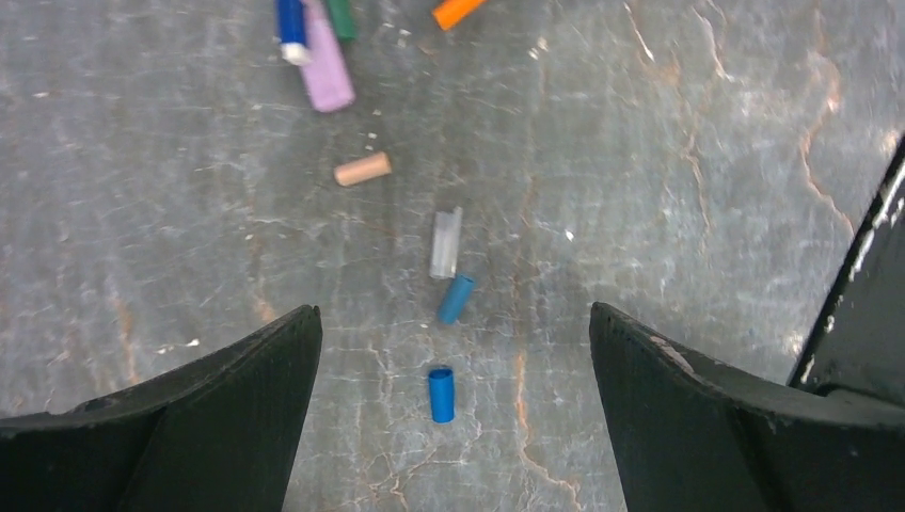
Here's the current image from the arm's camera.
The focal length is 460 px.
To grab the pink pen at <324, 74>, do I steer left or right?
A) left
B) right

A)

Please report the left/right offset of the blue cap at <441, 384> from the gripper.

Left 9mm.

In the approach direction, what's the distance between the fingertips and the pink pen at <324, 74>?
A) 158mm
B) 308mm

A)

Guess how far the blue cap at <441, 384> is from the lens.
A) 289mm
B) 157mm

A)

